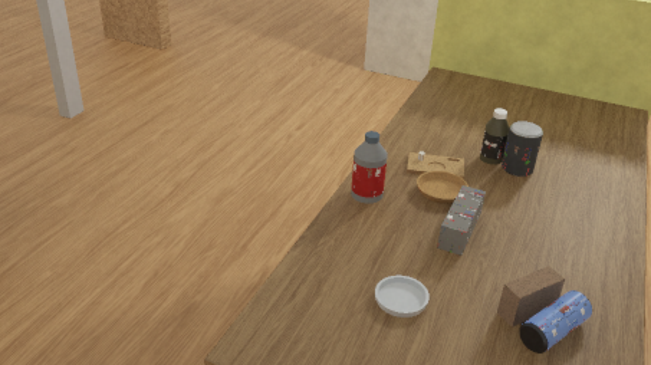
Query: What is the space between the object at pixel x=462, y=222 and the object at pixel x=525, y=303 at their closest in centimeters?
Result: About 14.8 cm
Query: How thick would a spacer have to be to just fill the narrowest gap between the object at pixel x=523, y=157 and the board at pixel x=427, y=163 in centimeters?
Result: About 8.8 cm
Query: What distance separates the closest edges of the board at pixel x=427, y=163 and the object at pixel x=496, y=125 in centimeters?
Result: About 4.7 cm
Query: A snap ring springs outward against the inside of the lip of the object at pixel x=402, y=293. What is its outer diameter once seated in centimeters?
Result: About 8.4 cm
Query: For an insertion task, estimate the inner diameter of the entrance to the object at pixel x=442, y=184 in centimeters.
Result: About 10.4 cm
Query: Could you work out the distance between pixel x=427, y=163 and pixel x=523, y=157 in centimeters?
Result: About 21.6 cm
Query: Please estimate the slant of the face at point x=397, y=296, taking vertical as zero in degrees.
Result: About 90°
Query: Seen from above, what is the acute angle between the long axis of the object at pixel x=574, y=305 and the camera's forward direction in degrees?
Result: About 50°
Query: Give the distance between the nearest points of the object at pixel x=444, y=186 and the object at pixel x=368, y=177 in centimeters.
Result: About 7.4 cm
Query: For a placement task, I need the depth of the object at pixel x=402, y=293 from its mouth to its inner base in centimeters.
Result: About 1.1 cm
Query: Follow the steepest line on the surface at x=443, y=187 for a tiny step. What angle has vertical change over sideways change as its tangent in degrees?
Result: About 0°
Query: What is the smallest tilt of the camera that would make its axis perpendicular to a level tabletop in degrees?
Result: About 57°
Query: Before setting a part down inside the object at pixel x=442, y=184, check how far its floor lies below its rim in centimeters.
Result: About 1.6 cm
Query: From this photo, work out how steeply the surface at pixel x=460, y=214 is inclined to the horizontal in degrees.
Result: About 0°
